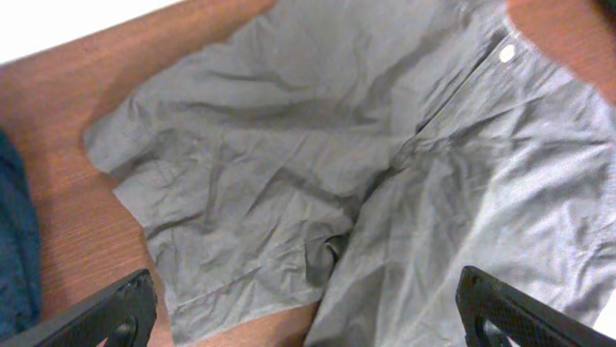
From the fingertips, the distance to the button comes to 42.1cm.
In the left-right direction, the grey cloth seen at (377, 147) is displaced from the claw by 8.0cm right.
Right now, the dark garment seen at (20, 241) is 35.7cm from the gripper tips.
Measured along the approach axis, the fingertips are short of the grey cloth by 26.9cm.
